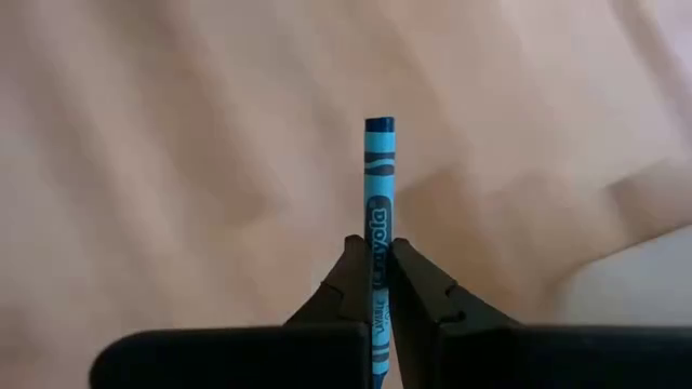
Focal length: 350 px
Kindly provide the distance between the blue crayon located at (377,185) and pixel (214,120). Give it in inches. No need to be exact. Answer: 4
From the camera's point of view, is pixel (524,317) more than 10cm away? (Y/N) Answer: Y.
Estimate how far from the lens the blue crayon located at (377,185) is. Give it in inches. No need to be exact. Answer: 4
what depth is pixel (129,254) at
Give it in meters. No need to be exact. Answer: 0.17
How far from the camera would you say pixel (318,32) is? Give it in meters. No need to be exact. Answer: 0.16
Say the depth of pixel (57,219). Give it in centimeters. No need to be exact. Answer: 17
